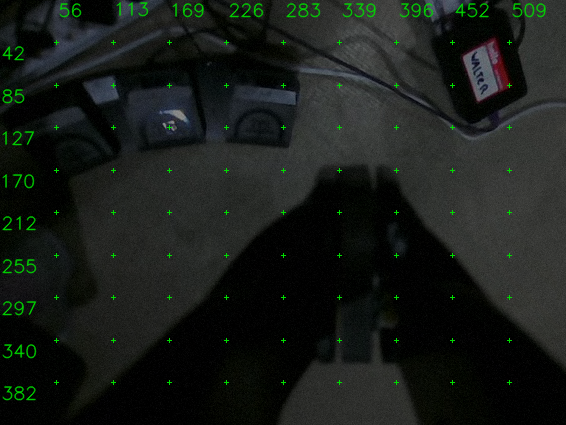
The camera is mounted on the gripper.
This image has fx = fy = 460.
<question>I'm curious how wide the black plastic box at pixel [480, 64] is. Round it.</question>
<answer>about 10 centimetres</answer>
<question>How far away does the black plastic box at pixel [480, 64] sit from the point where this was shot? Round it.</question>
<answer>about 62 centimetres</answer>
